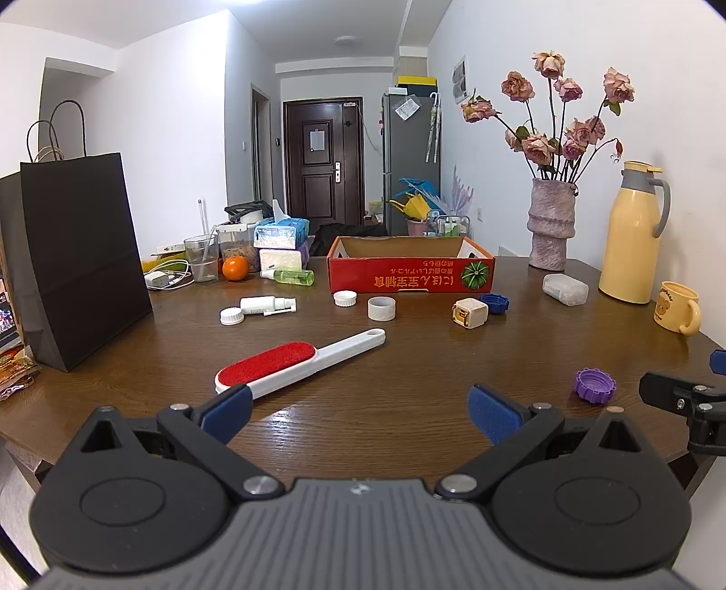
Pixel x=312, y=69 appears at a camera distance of 3.9 metres.
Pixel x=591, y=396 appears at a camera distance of 0.3 metres.
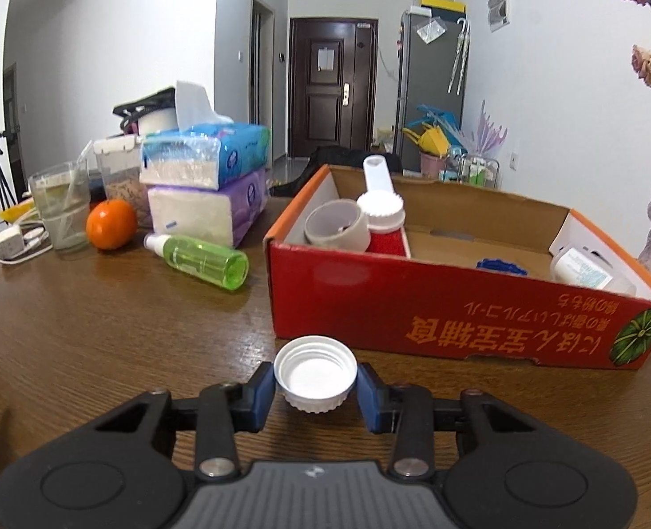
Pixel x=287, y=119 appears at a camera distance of 4.3 metres.
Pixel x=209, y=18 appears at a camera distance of 1.9 metres.
